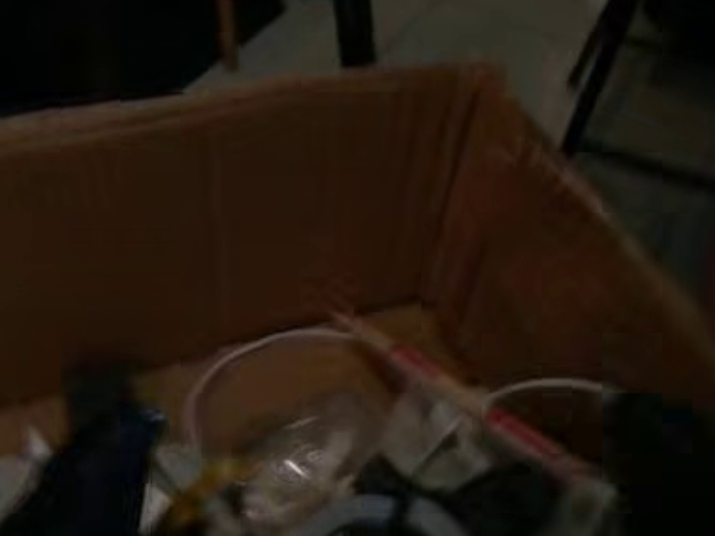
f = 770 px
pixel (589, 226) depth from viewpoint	32cm.
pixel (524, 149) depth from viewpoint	35cm.
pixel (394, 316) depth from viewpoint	45cm.
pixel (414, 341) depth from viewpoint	44cm.
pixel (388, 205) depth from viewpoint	40cm.
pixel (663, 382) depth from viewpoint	30cm.
